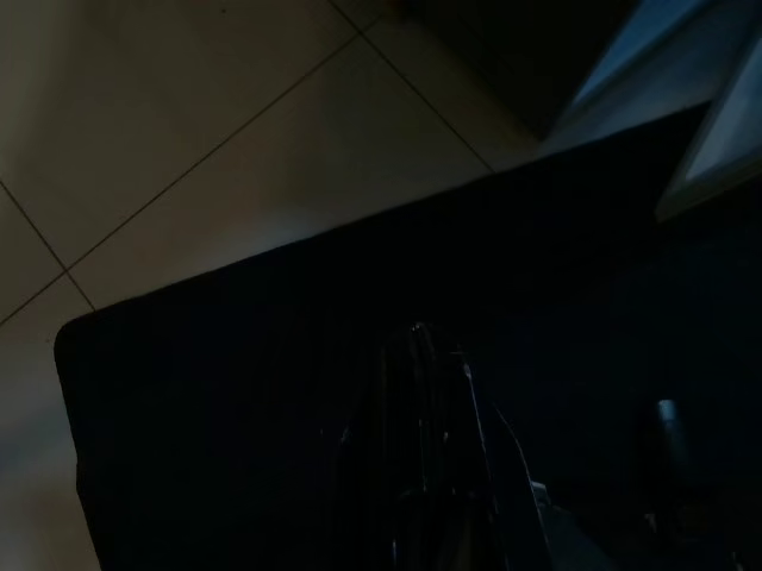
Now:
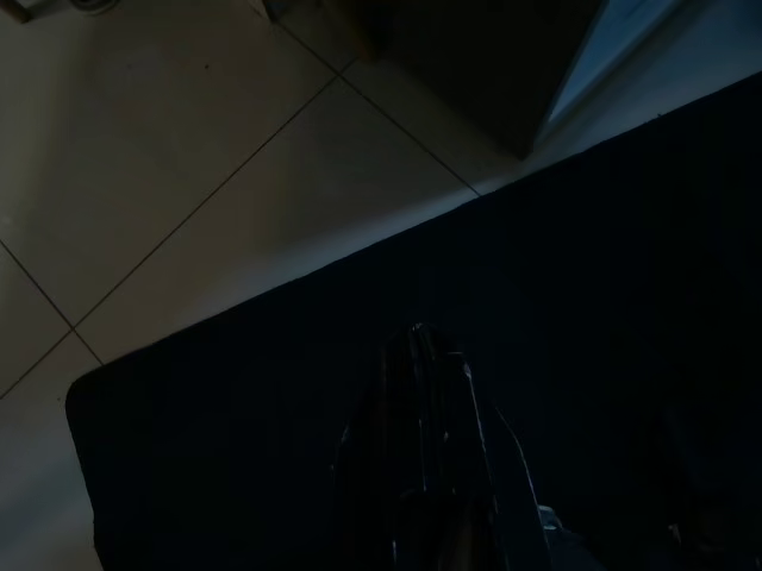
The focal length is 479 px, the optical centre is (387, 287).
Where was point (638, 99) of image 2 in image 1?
[664, 90]
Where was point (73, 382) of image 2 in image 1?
[63, 325]
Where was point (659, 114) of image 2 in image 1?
[683, 108]
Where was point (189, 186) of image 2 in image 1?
[197, 135]
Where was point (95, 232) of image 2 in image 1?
[95, 174]
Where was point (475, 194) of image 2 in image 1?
[489, 171]
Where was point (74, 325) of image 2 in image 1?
[67, 267]
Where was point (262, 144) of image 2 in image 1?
[275, 99]
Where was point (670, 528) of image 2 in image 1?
[647, 517]
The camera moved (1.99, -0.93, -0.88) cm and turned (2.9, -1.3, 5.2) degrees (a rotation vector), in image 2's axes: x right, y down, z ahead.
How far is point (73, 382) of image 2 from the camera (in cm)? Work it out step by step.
In image 1: (63, 325)
Lens distortion: small
With the camera's turn undone = (63, 325) rotated by (-2.9, 1.3, -5.2) degrees = (82, 377)
Parallax in x = 82 − 73 = 9 px, too small to triangulate
Estimated depth ≈ 76.3 cm
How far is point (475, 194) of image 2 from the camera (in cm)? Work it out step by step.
In image 1: (489, 171)
Lens distortion: small
With the camera's turn undone = (489, 171) rotated by (-2.9, 1.3, -5.2) degrees = (489, 187)
Parallax in x = 489 − 475 = 14 px
Pixels from centre = 489 − 387 = 102 px
Depth = (focal length × move right − pixels from centre × move ahead) ÷ parallax = (479 × 1.99 − 102 × (-0.88)) ÷ 14 = (953.21 − (-89.76)) ÷ 14 = 1042.97 ÷ 14 = 74.5 cm
